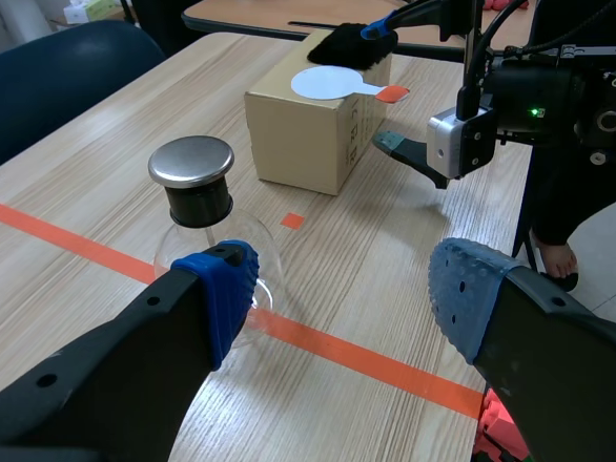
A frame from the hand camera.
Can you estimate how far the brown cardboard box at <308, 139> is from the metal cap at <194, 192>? 191 mm.
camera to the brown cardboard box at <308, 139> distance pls 406 mm.
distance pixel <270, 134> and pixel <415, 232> 174 mm.
